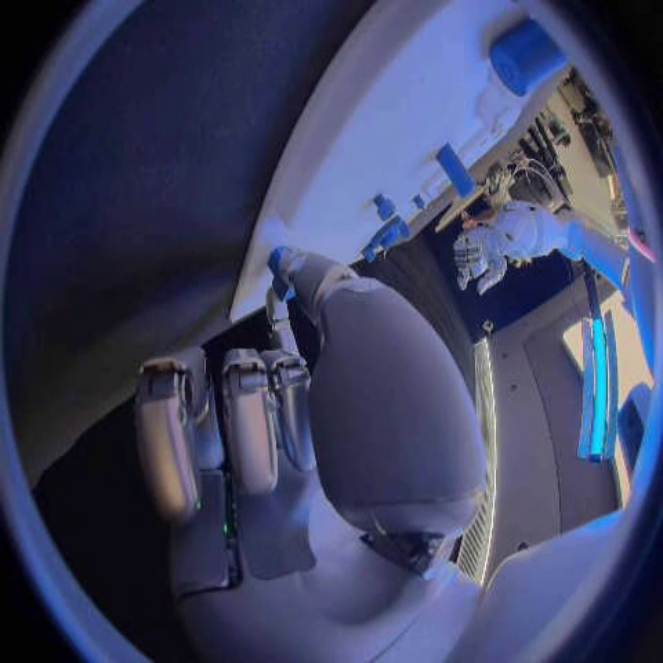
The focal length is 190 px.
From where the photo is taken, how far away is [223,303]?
0.467 feet

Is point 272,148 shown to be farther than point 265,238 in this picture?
No

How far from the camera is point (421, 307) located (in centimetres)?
142.2

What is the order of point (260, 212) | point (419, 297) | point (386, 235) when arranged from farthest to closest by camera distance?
point (419, 297), point (386, 235), point (260, 212)

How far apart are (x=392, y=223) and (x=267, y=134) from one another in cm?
23.5

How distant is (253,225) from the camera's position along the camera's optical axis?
0.098 m

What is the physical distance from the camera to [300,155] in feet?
0.220

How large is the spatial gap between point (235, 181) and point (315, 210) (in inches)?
1.68

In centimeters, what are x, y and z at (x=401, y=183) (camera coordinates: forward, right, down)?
(12.6, 6.0, -9.7)

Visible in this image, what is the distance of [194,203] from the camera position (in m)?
0.061

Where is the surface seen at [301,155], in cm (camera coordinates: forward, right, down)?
(6.7, -1.1, -6.1)

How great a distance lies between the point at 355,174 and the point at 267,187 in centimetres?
4.6

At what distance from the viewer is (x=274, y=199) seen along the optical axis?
85 millimetres

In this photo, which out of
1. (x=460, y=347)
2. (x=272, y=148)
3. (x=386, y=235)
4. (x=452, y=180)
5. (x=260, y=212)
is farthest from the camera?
(x=460, y=347)

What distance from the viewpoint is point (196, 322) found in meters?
0.133

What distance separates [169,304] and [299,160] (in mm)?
103

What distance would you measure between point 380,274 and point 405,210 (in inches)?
37.05

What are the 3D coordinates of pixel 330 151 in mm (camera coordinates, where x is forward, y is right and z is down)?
(61, 1, -58)

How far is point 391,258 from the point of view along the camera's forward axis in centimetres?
136.6

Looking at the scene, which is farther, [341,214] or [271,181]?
[341,214]

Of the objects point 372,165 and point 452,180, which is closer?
point 372,165

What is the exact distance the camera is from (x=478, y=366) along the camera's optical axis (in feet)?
6.607

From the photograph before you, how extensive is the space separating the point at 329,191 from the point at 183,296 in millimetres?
103
